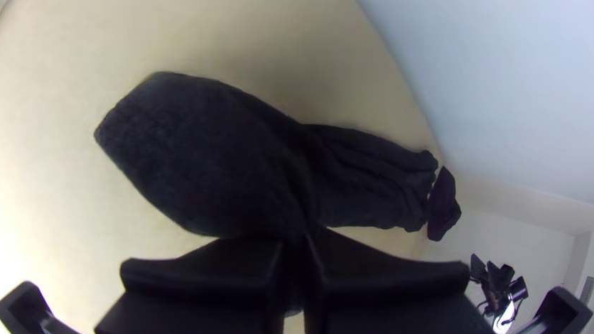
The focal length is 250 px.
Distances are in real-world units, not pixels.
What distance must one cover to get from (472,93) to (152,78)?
0.684 m

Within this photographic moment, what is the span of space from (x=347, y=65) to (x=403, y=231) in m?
0.481

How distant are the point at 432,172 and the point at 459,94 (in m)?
0.228

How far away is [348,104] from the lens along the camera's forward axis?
12.87 inches

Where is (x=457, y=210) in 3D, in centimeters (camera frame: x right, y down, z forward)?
(60.7, 16.8, 77.6)

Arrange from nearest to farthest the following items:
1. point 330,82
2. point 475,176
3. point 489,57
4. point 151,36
point 151,36 → point 330,82 → point 489,57 → point 475,176

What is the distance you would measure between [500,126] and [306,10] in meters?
0.691

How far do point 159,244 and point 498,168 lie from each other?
119.2cm

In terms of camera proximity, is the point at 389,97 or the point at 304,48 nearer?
the point at 304,48

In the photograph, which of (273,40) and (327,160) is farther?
(327,160)

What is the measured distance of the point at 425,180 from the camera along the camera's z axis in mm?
553

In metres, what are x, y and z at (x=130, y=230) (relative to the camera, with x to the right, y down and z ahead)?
(-0.136, 0.053, 0.163)

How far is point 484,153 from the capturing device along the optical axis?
765 mm

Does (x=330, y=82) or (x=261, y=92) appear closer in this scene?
(x=261, y=92)

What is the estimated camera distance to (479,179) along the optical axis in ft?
3.383

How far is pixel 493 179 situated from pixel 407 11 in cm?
102.1

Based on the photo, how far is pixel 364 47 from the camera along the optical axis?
33.2cm

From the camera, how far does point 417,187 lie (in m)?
0.518

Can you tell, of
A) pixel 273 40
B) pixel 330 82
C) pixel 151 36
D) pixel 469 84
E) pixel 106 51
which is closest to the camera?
pixel 106 51

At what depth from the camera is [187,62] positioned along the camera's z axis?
174mm

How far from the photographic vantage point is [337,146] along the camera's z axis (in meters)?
0.313

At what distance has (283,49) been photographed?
23.6 centimetres

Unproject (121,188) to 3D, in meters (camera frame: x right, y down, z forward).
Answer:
(-0.136, 0.018, 0.155)
